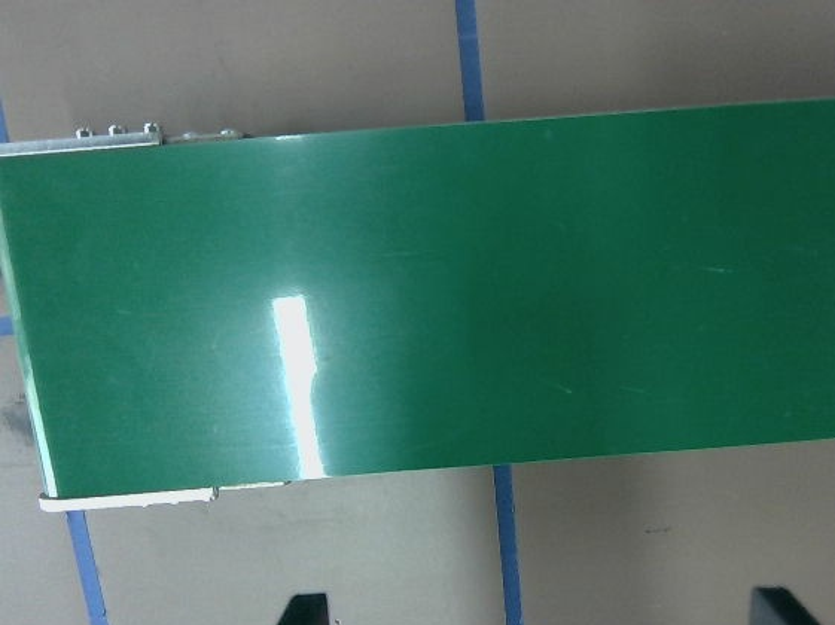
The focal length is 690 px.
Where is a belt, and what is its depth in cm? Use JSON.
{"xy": [477, 298], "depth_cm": 30.5}
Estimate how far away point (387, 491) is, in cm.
39.0
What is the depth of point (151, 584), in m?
0.396
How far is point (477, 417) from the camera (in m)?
0.314
